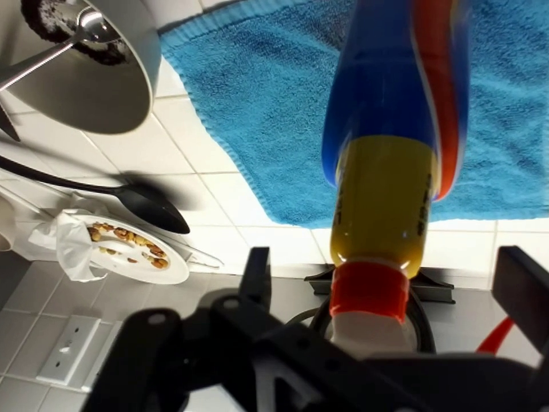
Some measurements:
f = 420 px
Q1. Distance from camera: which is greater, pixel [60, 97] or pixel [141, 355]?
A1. Pixel [60, 97].

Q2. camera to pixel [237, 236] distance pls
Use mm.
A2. 645 millimetres.

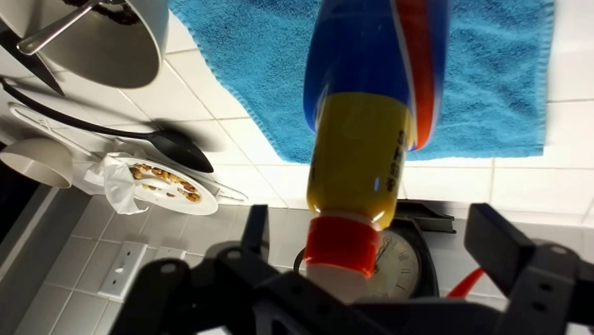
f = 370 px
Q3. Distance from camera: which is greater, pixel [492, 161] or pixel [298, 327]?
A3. Pixel [492, 161].

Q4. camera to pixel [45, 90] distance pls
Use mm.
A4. 571 millimetres.

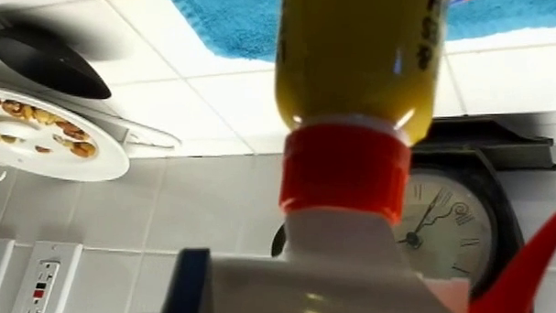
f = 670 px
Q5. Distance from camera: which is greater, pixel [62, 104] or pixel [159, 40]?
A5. Pixel [62, 104].

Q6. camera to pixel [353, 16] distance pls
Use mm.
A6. 171 millimetres.

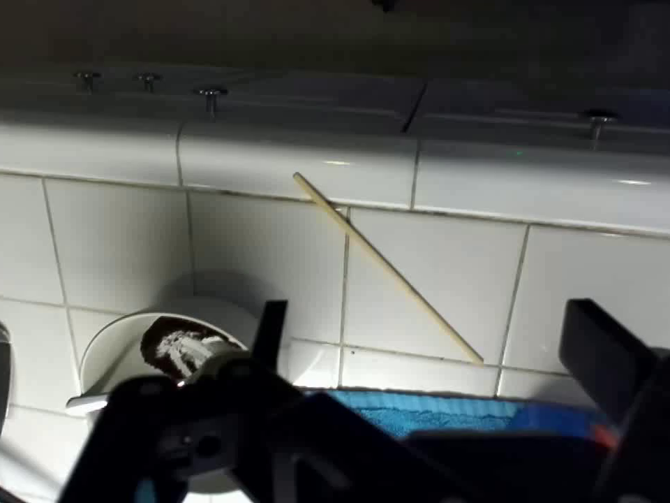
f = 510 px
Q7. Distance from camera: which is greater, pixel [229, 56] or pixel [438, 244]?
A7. Pixel [229, 56].

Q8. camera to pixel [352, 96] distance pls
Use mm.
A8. 384 millimetres.

